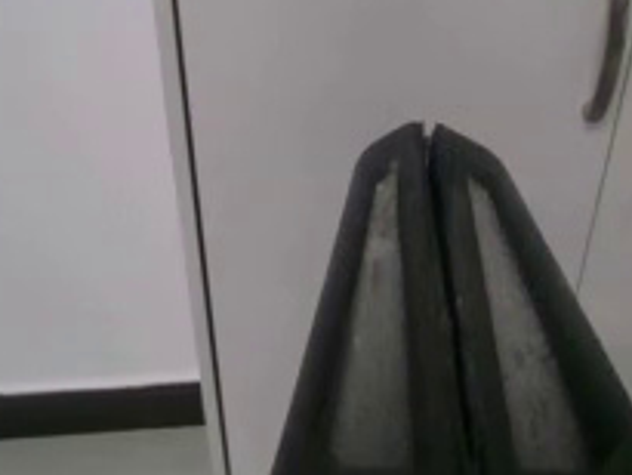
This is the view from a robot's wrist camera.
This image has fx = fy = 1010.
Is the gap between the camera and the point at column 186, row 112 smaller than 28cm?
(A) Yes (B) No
B
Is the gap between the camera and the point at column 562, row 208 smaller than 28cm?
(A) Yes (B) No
B
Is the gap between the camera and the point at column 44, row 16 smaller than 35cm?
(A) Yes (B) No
B
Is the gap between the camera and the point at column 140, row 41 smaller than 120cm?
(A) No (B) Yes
B
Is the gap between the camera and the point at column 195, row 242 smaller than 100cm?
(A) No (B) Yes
B
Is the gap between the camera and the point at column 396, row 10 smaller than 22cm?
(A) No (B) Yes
A
